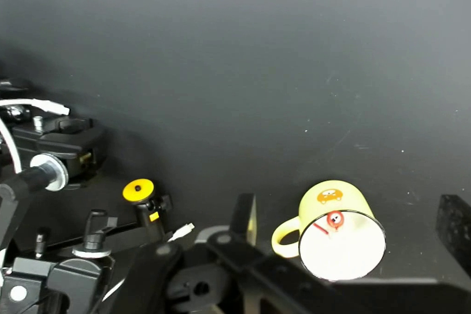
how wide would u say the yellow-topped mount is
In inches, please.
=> Looks like 1.4 inches.
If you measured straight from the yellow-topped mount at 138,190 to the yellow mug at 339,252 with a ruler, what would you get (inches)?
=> About 9.3 inches, straight-line.
